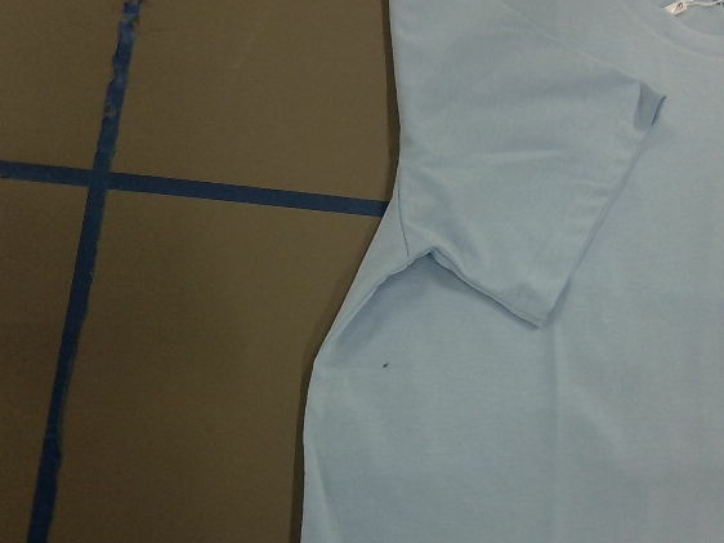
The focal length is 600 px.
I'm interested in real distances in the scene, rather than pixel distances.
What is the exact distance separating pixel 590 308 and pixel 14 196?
32.8cm

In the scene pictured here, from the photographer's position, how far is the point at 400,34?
0.39 meters

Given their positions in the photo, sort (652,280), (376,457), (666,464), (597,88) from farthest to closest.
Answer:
(597,88), (652,280), (666,464), (376,457)

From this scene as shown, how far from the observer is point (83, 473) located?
0.958ft

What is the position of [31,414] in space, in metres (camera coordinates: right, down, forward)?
(-0.163, 0.071, 0.296)

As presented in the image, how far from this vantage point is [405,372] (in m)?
0.33

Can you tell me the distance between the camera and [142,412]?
0.30 metres

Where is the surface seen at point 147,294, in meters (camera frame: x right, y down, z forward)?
(-0.114, 0.012, 0.319)

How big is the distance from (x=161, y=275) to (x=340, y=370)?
10.9 cm

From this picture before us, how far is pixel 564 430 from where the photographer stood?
331mm

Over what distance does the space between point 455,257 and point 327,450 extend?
130 mm

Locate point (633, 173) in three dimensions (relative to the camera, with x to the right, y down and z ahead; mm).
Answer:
(173, -63, 382)

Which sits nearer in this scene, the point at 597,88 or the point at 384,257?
the point at 384,257

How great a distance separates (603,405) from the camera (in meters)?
0.34

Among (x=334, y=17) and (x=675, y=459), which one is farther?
(x=334, y=17)

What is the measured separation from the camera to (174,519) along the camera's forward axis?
11.52 inches

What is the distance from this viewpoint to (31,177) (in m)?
0.33

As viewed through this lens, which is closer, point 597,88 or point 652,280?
point 652,280

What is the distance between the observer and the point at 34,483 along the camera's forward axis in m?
0.29

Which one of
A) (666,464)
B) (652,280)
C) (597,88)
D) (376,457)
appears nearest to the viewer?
(376,457)

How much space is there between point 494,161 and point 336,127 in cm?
9.8

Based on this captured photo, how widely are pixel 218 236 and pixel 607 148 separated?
249 millimetres

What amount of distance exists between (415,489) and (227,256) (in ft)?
0.53
